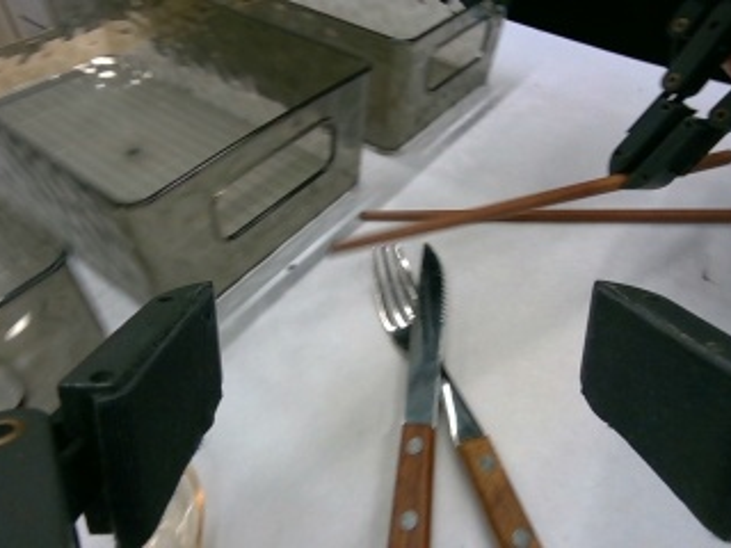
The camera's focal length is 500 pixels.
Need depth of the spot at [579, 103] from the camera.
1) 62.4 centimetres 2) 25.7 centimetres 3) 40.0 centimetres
3)
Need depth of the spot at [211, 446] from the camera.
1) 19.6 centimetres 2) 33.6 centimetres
1)
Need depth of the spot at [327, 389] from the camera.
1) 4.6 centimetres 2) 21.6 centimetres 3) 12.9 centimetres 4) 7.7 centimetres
2)
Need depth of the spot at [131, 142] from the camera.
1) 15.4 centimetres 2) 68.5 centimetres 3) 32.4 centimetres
3)
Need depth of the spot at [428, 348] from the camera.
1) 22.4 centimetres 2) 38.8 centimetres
1)
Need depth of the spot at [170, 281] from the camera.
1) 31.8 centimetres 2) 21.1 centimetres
2)
